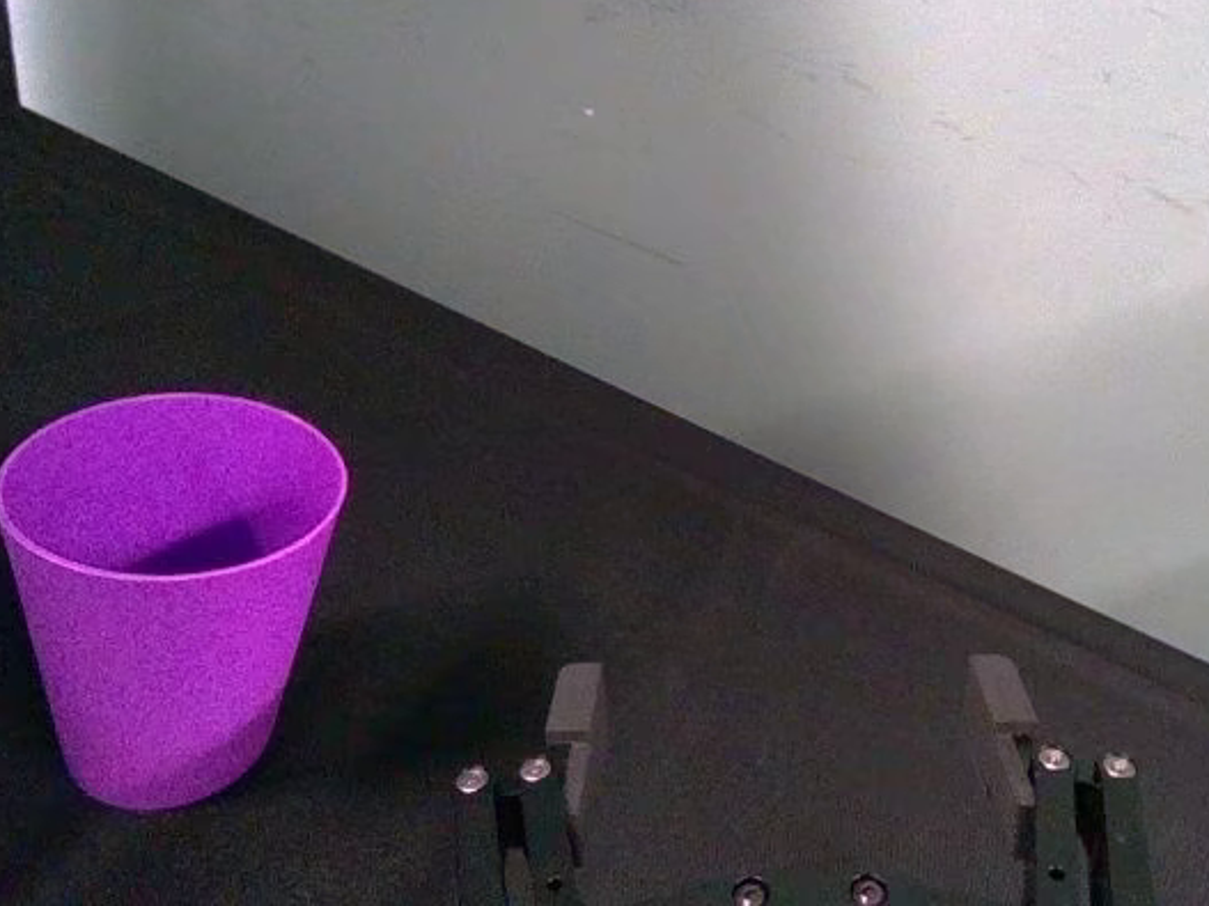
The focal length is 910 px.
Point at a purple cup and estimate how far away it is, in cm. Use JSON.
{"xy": [166, 517], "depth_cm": 22.6}
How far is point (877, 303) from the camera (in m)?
0.699
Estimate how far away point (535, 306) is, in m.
0.796
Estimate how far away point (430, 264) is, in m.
0.817
